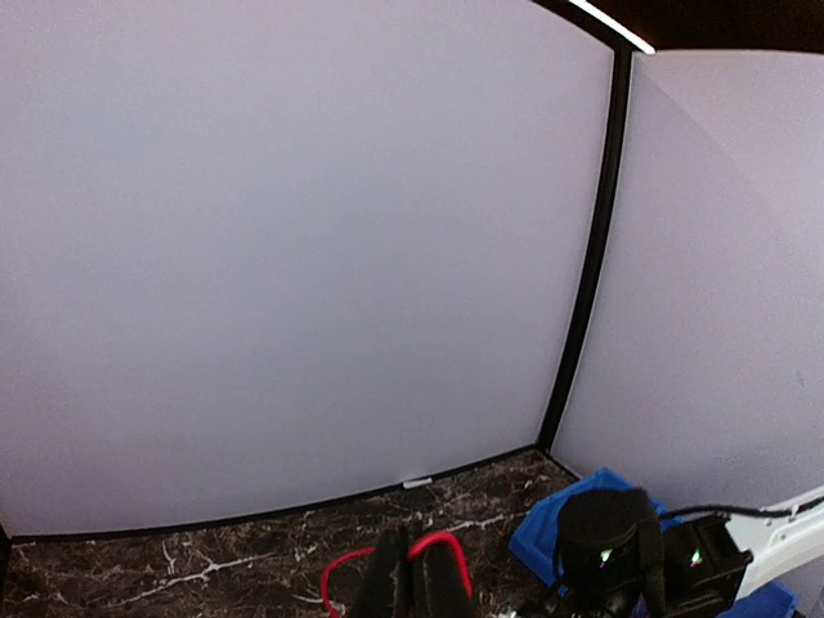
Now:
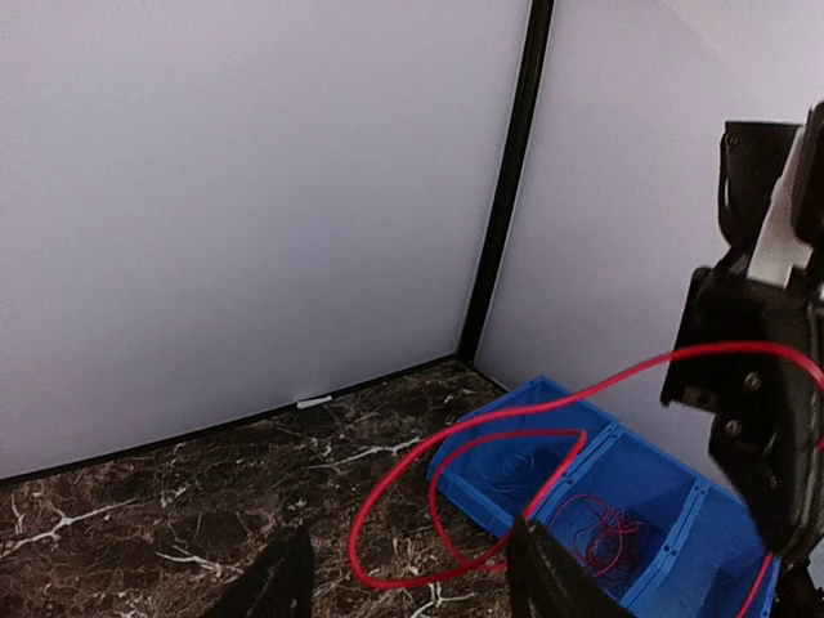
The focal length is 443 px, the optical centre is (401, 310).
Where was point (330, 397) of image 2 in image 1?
[430, 479]
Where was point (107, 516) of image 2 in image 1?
[250, 565]
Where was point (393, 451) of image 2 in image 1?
[482, 525]
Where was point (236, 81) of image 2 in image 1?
[374, 237]
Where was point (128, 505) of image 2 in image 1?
[267, 557]
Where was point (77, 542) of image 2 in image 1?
[225, 583]
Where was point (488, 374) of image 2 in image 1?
[563, 462]
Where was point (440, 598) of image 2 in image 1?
out of view
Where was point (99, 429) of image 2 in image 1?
[242, 496]
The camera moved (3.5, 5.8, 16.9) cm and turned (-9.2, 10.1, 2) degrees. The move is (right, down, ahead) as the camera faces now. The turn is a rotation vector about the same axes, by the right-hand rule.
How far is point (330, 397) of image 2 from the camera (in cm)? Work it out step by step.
Same point in image 1: (430, 479)
Lens distortion: too large to triangulate
Depth: about 74.5 cm
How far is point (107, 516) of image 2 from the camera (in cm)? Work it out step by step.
Same point in image 1: (250, 565)
Lens distortion: too large to triangulate
Depth: about 41.5 cm
